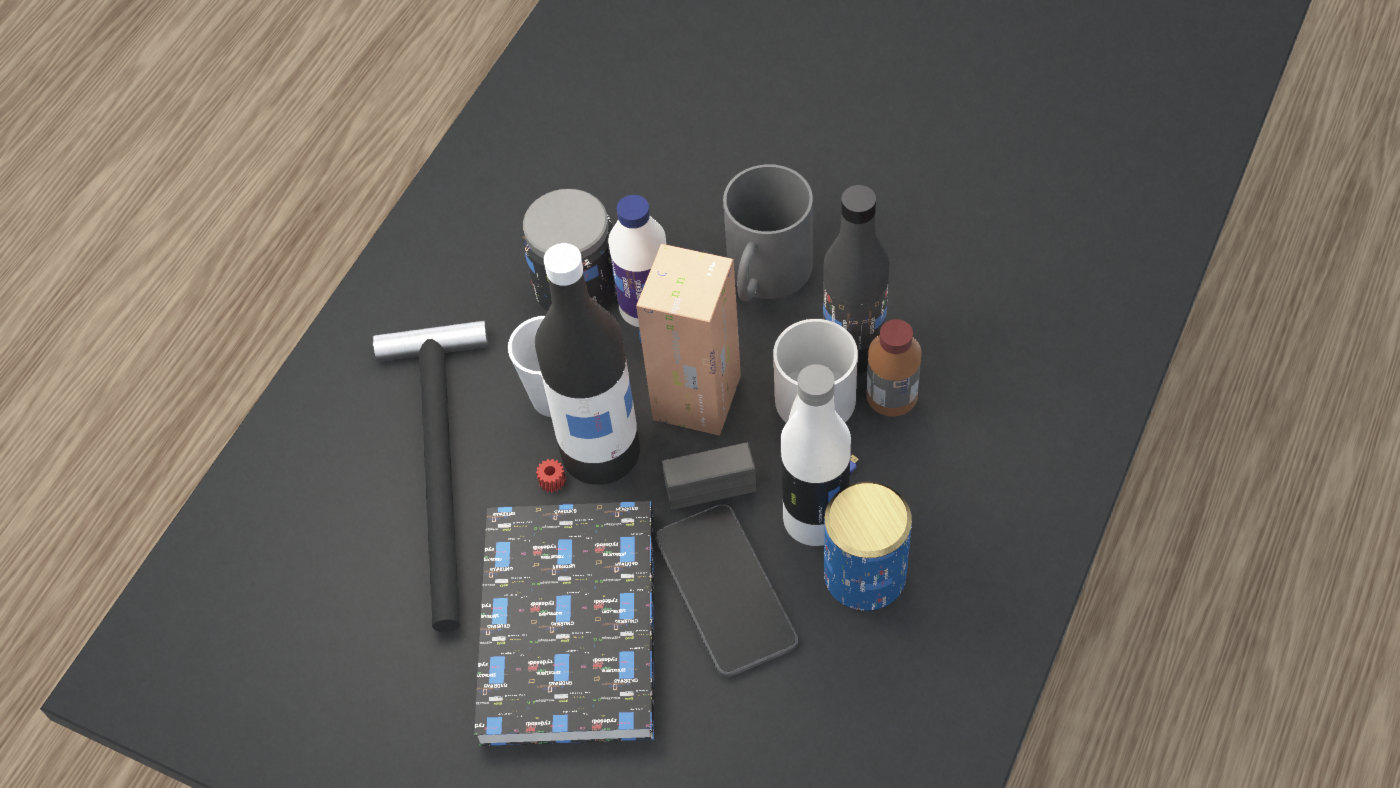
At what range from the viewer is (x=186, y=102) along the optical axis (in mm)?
2760

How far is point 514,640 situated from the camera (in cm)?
153.0

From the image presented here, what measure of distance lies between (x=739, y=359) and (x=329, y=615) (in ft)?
1.479

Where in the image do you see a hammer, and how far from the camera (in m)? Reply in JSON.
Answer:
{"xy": [436, 449], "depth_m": 1.641}

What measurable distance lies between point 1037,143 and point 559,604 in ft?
2.366

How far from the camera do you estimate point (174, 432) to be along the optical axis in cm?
242.0

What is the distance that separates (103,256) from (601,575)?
136.3cm

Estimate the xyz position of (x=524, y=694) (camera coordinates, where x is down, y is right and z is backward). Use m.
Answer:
(0.259, -0.151, -1.501)

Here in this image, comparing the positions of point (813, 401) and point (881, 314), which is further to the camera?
point (881, 314)

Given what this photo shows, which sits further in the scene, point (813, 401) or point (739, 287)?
point (739, 287)

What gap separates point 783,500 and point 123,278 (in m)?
1.393

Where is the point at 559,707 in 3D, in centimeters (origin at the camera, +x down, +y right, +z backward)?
(26.9, -12.0, -149.3)

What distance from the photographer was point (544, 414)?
5.522 ft

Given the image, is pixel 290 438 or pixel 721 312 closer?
pixel 721 312

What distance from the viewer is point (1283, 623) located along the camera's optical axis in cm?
217.4

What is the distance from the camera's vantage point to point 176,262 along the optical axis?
2.585 meters

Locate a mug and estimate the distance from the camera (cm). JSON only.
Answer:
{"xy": [767, 210], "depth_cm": 176.0}

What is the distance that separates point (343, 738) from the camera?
151.5 centimetres

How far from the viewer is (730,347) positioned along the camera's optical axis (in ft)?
5.303
